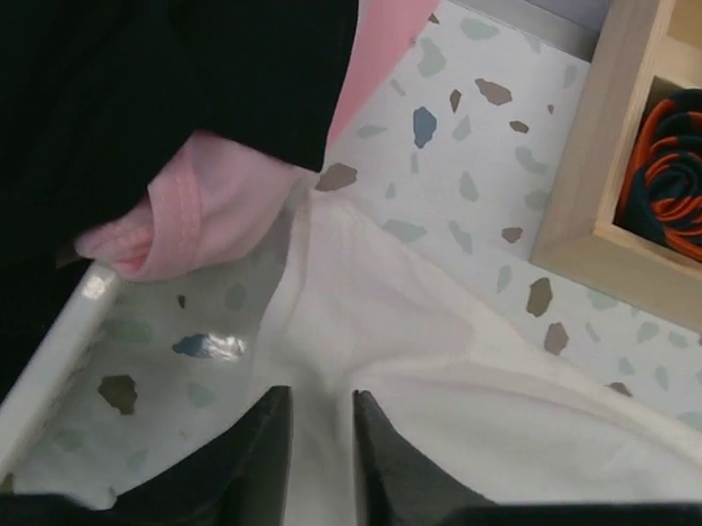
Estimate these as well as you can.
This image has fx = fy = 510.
distance camera to the cloth at 689,189	0.223 m
the cloth at 689,189 side relative to gripper (left/right)	right
range to the white basket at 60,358 from gripper tips	0.073 m
